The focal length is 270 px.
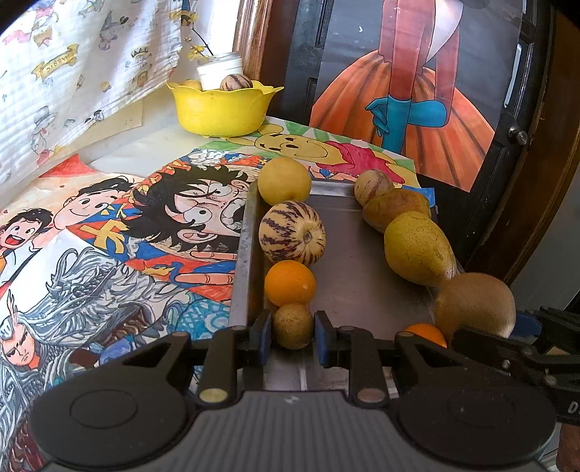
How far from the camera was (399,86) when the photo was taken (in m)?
0.633

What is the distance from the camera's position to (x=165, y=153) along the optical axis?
367 millimetres

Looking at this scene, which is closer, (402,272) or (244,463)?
(244,463)

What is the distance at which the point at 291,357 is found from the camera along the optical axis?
153 millimetres

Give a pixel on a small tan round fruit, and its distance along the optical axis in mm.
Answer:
(293, 326), 136 mm

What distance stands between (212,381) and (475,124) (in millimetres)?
933

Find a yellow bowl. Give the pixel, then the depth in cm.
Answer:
[221,109], 38.4 cm

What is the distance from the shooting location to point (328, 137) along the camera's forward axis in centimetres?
54.2

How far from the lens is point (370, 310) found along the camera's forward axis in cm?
18.9

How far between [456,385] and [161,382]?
7.9 centimetres

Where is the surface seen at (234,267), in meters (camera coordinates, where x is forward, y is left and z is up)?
(0.207, 0.045, -0.013)

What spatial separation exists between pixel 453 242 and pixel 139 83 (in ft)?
3.533

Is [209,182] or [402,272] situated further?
[209,182]

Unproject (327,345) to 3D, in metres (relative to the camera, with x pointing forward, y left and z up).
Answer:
(0.102, -0.014, -0.038)

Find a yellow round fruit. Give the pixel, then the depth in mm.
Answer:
[285,180], 258 mm

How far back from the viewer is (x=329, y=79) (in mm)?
670

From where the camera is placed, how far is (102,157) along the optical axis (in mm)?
334

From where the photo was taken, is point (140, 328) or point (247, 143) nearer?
point (140, 328)

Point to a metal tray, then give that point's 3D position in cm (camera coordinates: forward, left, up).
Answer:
(348, 261), at (23.0, -4.9, -0.9)

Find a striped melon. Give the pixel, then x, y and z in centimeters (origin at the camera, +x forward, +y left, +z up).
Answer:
(292, 232), at (18.3, 0.0, 1.3)

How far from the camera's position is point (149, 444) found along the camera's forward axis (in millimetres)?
39

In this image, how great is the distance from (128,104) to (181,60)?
15.5 centimetres
